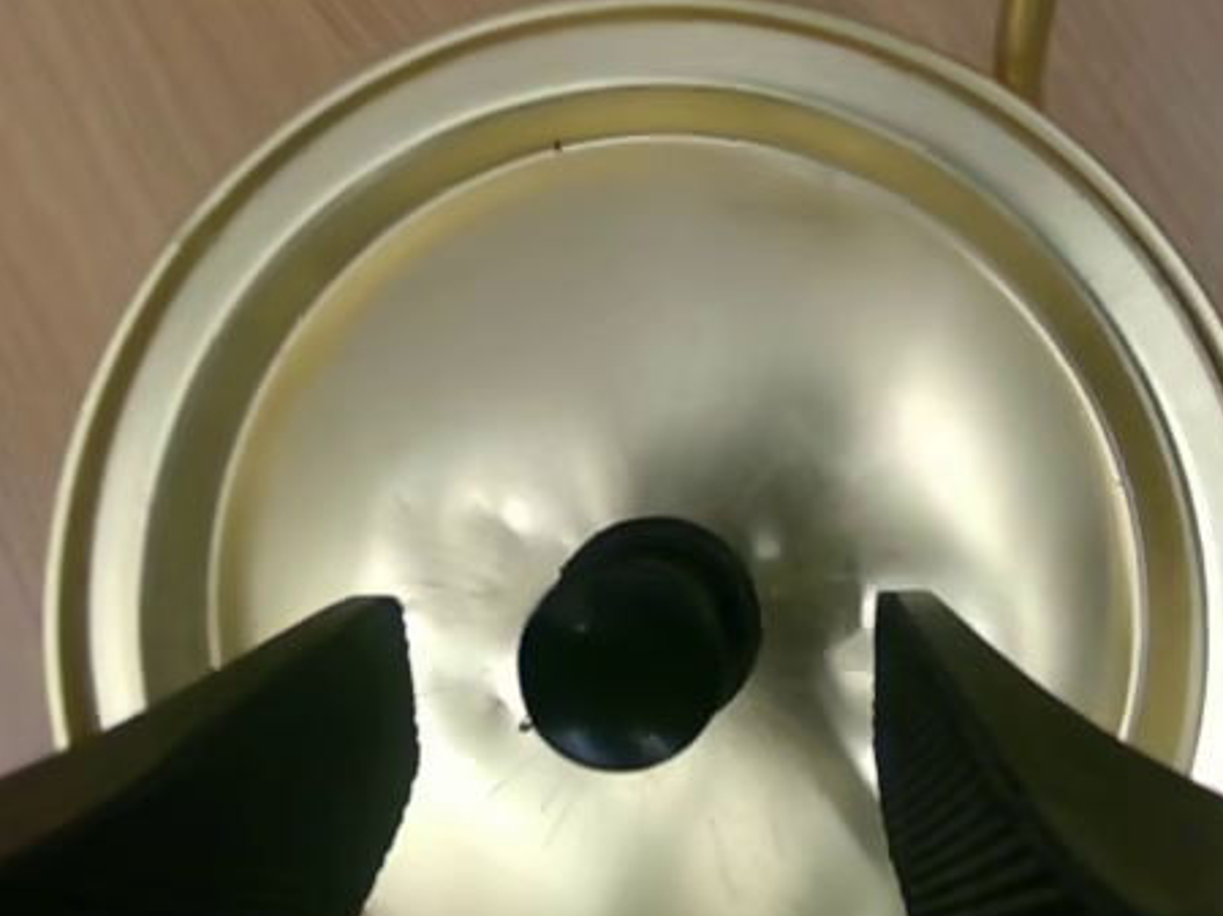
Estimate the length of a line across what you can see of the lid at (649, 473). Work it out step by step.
Real span ≈ 13.3 cm
Edge pixels: (404, 54), (898, 899)
Span in pixels = √((898 - 404)² + (899 - 54)²) = 979 px
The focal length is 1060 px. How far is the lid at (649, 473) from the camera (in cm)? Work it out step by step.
Distance = focal length × real span / span in pixels = 1060 × 13.3 / 979 = 14.4 cm
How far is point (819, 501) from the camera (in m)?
0.142
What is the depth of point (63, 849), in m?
0.065
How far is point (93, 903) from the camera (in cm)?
6.8
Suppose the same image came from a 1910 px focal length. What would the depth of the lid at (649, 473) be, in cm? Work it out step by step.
Distance = focal length × real span / span in pixels = 1910 × 13.3 / 979 = 25.9 cm
